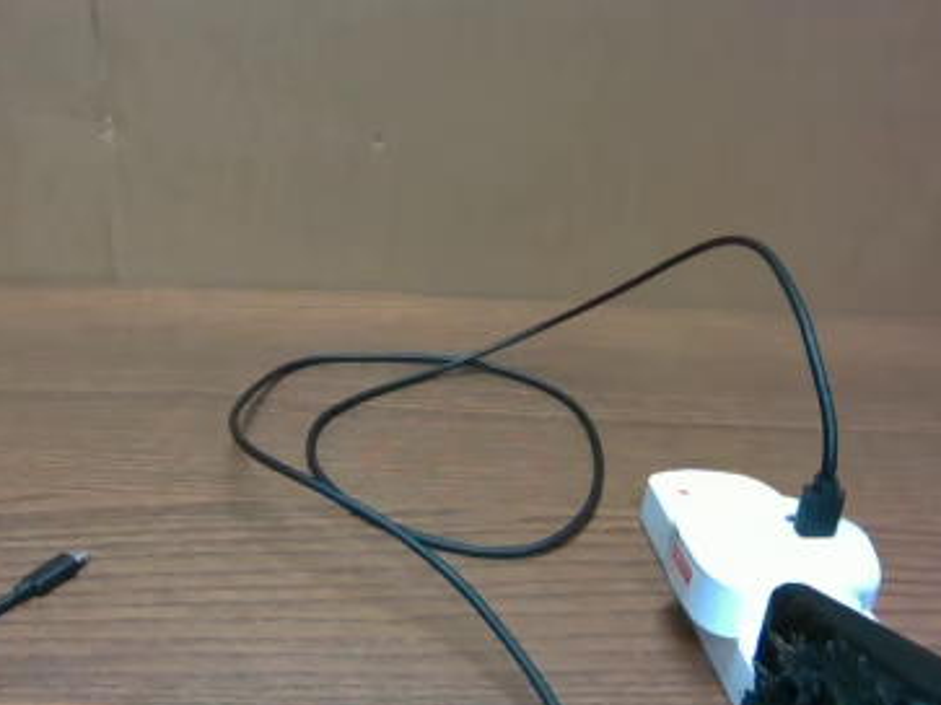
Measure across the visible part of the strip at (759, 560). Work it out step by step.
Actual size ≈ 6.5 cm
Opposite edges: (681, 600), (845, 518)
Apparent size = √((845 − 681)² + (600 − 518)²) = 183 px
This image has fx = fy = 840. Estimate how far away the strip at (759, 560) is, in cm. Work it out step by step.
Distance = focal length × actual size ÷ apparent size = 840 × 6.5 ÷ 183 = 29.8 cm
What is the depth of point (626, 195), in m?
0.60
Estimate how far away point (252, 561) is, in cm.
37.0
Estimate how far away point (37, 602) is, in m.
0.34
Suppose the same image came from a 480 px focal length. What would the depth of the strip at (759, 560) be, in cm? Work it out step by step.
Distance = focal length × actual size ÷ apparent size = 480 × 6.5 ÷ 183 = 17.0 cm
